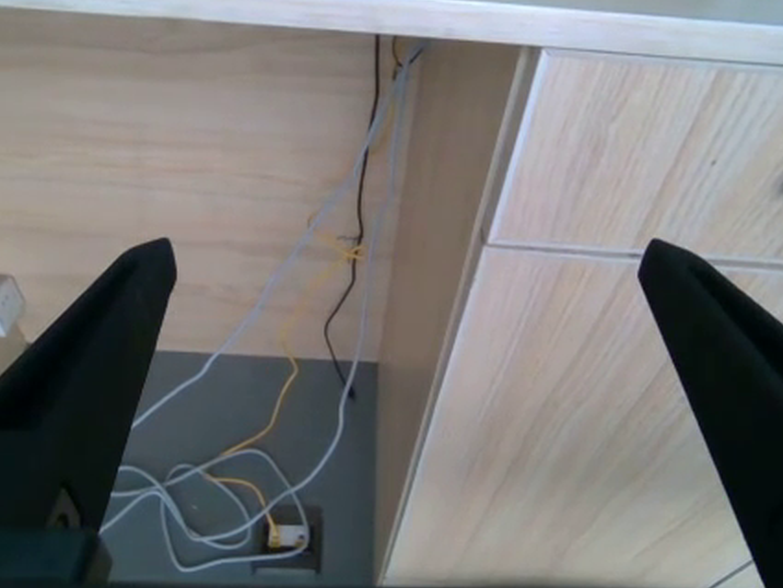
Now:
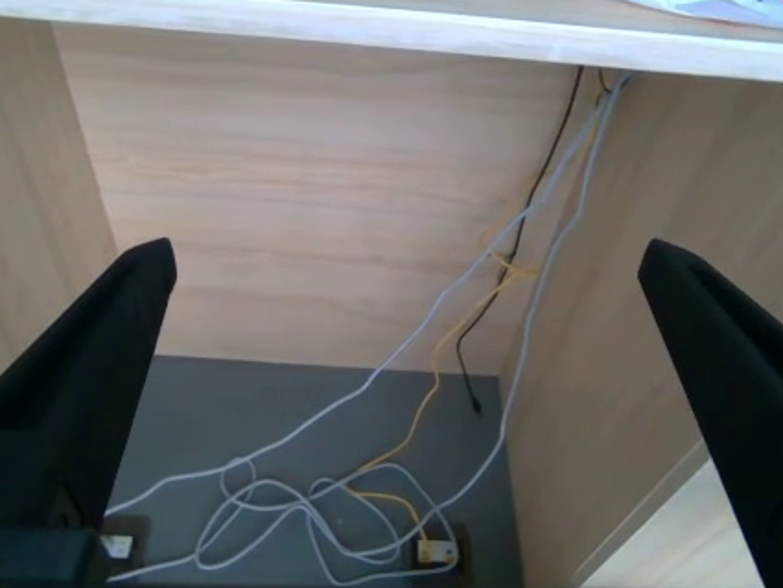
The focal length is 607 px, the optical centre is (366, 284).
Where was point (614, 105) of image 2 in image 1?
[411, 78]
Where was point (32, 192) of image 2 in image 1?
out of view
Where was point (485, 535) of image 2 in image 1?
[340, 521]
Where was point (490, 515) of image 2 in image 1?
[349, 501]
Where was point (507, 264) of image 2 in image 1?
[355, 247]
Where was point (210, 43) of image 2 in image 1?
[7, 24]
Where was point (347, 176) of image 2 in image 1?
[175, 158]
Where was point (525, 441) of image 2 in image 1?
[379, 426]
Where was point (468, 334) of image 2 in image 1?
[334, 319]
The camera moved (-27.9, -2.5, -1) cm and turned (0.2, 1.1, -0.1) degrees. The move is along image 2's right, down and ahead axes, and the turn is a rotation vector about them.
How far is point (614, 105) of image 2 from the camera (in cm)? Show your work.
Match in image 1: (411, 78)
Lens distortion: small
Without the rotation = (411, 78) rotated by (-0.2, -1.1, 0.1) degrees = (400, 81)
Shift in x = 400 − 614 = -214 px
Pixels from centre = 400 − 366 = 34 px
Depth = (focal length × move right − pixels from centre × move ahead) / shift = (607 × (-27.9) − 34 × (-1)) / (-214) = (-16935.3 − (-34)) / (-214) = -16901.3 / (-214) = 79.0 cm
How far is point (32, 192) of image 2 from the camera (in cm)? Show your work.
Match in image 1: out of view, so can't triangulate
Depth by eye ≈ 75.7 cm
